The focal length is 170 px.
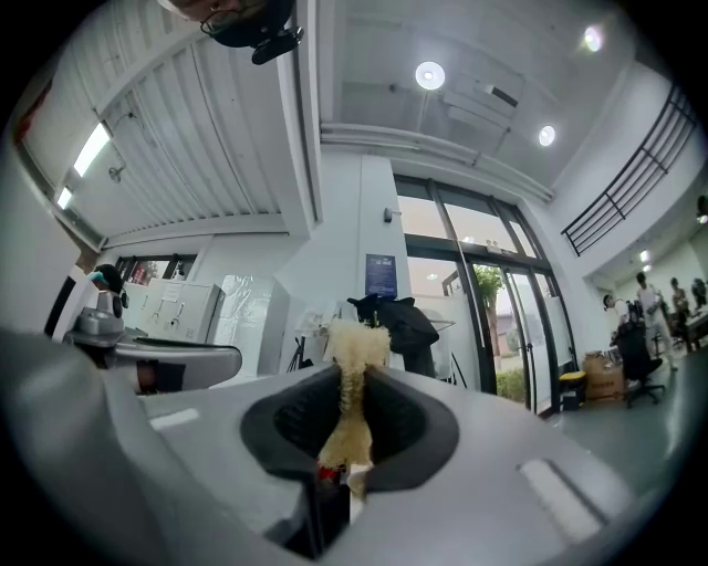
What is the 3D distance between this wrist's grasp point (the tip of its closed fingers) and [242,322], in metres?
1.153

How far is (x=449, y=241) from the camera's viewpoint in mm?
2293

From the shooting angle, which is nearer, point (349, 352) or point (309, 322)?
point (349, 352)

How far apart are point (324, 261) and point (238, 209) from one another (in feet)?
4.258

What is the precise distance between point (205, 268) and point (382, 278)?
1.961m

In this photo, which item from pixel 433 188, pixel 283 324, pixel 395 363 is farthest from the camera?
pixel 433 188

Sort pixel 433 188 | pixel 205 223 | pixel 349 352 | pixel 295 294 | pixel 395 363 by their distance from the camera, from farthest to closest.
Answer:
pixel 433 188 > pixel 205 223 > pixel 295 294 > pixel 395 363 > pixel 349 352

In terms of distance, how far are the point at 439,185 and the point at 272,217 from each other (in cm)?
358.2

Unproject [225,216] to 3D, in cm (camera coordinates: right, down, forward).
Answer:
(-168.5, -85.3, 174.1)

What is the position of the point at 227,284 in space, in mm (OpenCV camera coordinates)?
(-959, 19, 1064)

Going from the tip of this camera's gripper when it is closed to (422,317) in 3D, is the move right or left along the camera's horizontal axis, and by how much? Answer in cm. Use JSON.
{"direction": "right", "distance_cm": 44.8}

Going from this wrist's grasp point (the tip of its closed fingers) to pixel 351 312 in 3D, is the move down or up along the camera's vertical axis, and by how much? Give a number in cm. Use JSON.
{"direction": "down", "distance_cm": 15.1}

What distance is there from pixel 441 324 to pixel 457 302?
113.6cm

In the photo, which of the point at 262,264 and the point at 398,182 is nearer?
the point at 262,264

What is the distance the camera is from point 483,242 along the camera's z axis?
8.319 feet

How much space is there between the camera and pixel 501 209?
3.130m

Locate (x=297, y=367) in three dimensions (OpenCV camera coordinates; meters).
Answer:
(-0.389, 0.568, 1.000)

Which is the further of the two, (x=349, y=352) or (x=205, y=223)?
(x=205, y=223)

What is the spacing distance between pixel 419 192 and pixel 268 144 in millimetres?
3110

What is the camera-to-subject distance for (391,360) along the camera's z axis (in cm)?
85.6

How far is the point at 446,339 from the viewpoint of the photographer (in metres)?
1.080

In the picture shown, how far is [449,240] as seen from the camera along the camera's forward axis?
2.299 metres

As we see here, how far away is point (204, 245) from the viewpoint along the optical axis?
1.632m

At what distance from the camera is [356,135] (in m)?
2.644

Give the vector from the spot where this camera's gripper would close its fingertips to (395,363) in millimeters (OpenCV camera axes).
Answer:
(226, 395, 746)

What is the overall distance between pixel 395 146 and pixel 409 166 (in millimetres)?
514

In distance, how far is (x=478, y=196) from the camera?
3342mm
